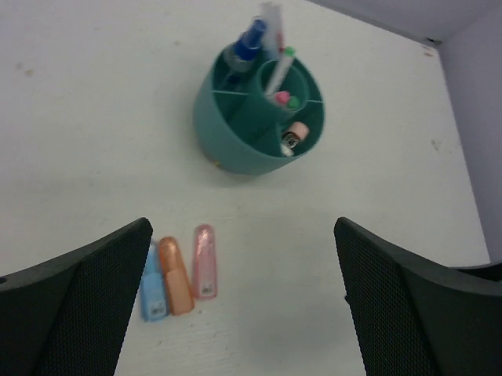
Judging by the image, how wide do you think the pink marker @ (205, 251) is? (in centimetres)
~2.5 centimetres.
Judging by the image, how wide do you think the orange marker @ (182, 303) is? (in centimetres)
~2.4 centimetres.
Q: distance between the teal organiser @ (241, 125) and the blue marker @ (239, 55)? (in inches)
~3.2 inches.
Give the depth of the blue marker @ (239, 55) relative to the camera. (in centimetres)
~30.5 centimetres.
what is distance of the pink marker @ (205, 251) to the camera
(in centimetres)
~35.3 centimetres.
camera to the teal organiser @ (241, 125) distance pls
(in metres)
~0.362 metres.
